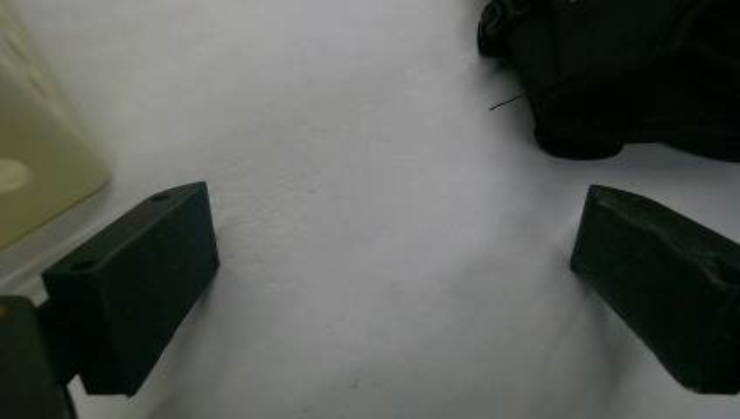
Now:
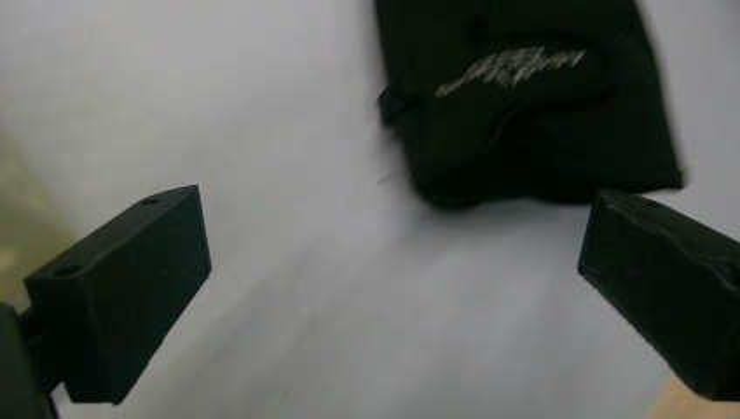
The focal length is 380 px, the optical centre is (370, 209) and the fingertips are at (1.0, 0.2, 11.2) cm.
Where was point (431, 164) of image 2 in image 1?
[573, 80]
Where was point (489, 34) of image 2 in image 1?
out of view
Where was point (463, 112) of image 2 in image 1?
[615, 15]
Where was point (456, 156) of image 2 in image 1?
[608, 70]
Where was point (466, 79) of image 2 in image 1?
out of view
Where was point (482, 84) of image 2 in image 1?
out of view
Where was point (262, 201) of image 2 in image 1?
[332, 136]
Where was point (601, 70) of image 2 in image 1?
out of view
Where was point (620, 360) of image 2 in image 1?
out of view
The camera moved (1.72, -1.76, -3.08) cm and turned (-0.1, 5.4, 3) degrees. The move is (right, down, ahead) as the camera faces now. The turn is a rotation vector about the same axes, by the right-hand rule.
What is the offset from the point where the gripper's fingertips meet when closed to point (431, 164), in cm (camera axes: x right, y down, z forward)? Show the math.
In image 1: (573, 80)
Lens distortion: small
With the camera's turn undone = (573, 80) rotated by (0.1, -5.4, -3) degrees = (523, 76)
Parallax in x = 523 - 431 = 92 px
Pixels from centre = 523 - 370 = 153 px
Depth = (focal length * move right - pixels from centre * move ahead) / parallax = (380 * 1.72 - 153 * (-3.08)) / 92 = (653.6 - (-471.24)) / 92 = 1124.84 / 92 = 12.2 cm
Right of the camera = (x - centre x) * depth / focal length = (431 - 370) * 12.2 / 380 = 2.0 cm
Down from the camera = (y - centre y) * depth / focal length = (164 - 209) * 12.2 / 380 = -1.4 cm
From the fingertips = (right, down, depth) - fingertips = (2.0, -1.4, 12.2) - (1.0, 0.2, 11.2) = (1.0, -1.6, 1.0) cm
Would the fingertips close on that exact spot? maybe
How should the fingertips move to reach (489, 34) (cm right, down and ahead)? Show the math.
In image 1: out of view, so can't triangulate
Depth by eye: about 13.1 cm
Right of the camera = (x - centre x) * depth / focal length = (489 - 370) * 13.1 / 380 = 4.1 cm
Down from the camera = (y - centre y) * depth / focal length = (34 - 209) * 13.1 / 380 = -6.0 cm
From the fingertips = (right, down, depth) - fingertips = (4.1, -6.0, 13.1) - (1.0, 0.2, 11.2) = (3.1, -6.2, 1.9) cm
Would the fingertips close on that exact spot? no
